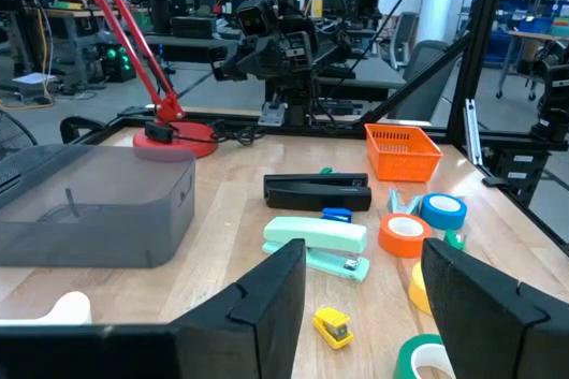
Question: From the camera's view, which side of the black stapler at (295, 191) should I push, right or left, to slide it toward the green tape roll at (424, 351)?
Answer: left

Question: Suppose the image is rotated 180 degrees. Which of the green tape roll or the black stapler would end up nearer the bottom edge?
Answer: the black stapler

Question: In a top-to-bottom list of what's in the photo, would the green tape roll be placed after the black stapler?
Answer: yes

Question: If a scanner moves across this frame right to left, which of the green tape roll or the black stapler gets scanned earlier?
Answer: the green tape roll

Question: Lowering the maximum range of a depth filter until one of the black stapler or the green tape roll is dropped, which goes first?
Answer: the black stapler

